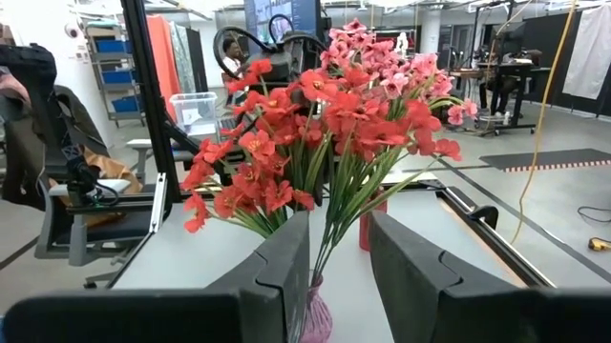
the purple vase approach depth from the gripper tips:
21.8 cm.
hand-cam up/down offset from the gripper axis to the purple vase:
27.2 cm down.
